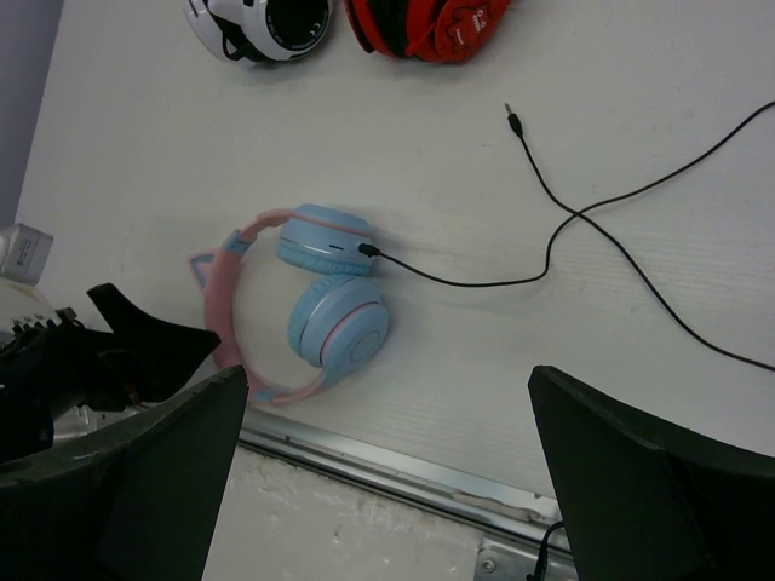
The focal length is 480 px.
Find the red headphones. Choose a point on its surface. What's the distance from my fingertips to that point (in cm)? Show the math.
Where the fingertips would meet: at (387, 368), depth: about 14.9 cm
Red headphones: at (437, 30), depth: about 36.7 cm
Ahead = object depth - fingertip depth = 36.7 - 14.9 = 21.8 cm
Right of the fingertips: about 3.6 cm
Down from the fingertips: about -22.7 cm
Total distance = sqrt(ahead^2 + right^2 + down^2) = sqrt(21.8^2 + 3.6^2 + (-22.7)^2) = 31.7 cm
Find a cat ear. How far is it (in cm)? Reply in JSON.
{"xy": [200, 263], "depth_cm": 48.5}
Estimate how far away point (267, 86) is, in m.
0.518
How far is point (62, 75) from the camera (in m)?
0.687
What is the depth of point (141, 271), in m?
0.566
